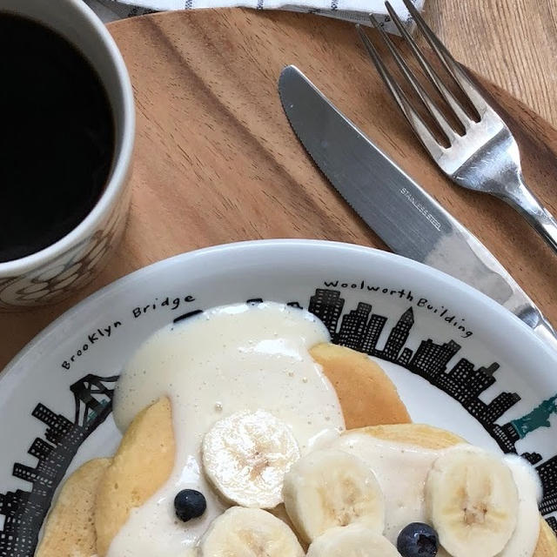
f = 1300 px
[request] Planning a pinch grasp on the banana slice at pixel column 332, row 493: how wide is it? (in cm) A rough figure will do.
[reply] Around 3 cm, I'd say.
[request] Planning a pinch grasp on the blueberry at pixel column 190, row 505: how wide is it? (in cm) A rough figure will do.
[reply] Around 1 cm, I'd say.
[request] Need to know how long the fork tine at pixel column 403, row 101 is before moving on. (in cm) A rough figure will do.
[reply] I'd put the fork tine at pixel column 403, row 101 at 5 cm.
